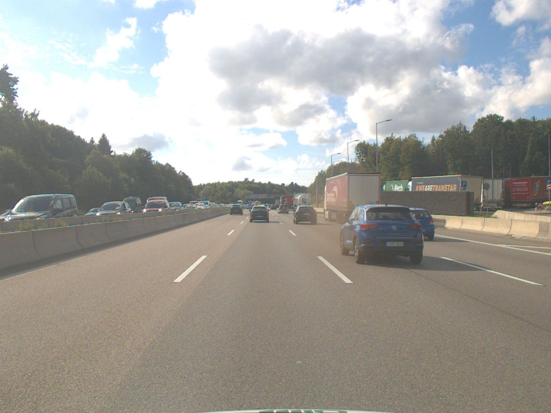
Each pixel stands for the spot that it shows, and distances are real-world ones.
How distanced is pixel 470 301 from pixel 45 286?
7639mm

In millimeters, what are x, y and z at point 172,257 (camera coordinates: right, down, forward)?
(-3017, 1432, 16249)

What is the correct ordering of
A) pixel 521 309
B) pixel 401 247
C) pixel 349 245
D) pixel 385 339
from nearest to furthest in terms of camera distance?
1. pixel 385 339
2. pixel 521 309
3. pixel 401 247
4. pixel 349 245

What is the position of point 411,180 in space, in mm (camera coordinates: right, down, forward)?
(18094, -3313, 73888)

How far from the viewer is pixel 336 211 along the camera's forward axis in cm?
5151

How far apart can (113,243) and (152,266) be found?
8.82 m

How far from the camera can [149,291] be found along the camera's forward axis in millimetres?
9901

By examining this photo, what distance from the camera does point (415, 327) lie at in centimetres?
709

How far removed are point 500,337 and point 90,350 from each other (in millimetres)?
4685

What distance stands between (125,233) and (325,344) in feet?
65.7

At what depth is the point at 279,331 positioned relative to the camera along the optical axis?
22.3ft

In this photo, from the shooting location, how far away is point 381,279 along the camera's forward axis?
11906 millimetres

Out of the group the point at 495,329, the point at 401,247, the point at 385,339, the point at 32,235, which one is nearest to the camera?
the point at 385,339

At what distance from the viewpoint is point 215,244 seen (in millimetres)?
22051

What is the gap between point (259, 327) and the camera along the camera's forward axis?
7170 millimetres

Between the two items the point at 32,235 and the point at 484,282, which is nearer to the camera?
the point at 484,282

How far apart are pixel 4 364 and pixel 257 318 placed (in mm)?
3208

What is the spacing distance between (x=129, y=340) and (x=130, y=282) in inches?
197

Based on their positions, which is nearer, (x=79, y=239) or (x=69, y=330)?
(x=69, y=330)

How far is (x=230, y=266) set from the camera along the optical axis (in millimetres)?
14090

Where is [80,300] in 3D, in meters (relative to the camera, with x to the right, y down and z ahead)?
(-3.15, 1.45, 9.00)

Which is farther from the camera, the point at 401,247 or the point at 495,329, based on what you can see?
the point at 401,247

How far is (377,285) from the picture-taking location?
10684 millimetres
